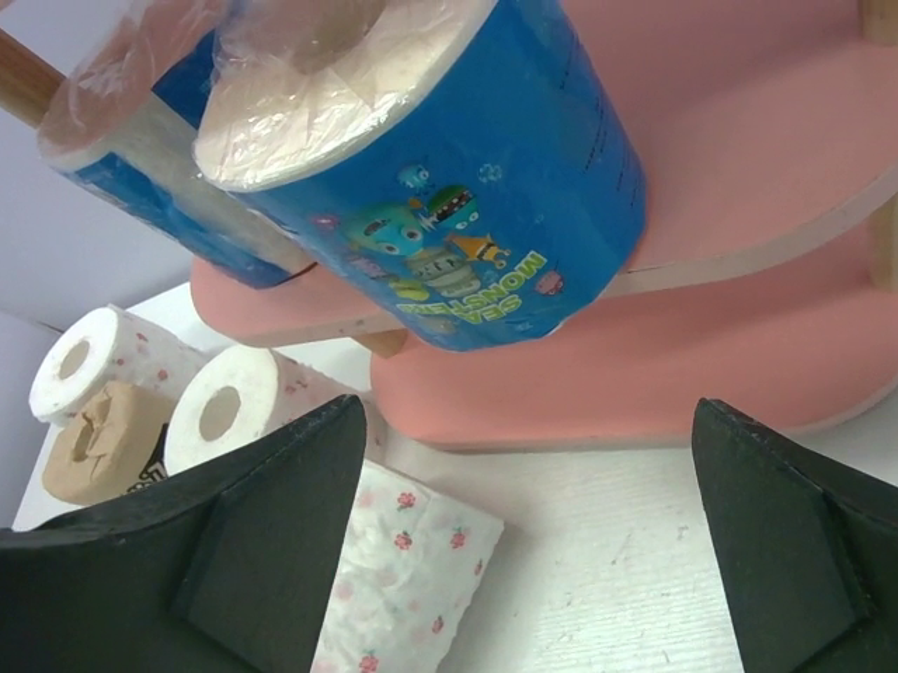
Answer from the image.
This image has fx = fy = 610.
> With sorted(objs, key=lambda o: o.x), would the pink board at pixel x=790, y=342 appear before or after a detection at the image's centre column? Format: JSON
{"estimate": "after"}
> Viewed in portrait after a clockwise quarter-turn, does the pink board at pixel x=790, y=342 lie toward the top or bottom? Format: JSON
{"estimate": "bottom"}
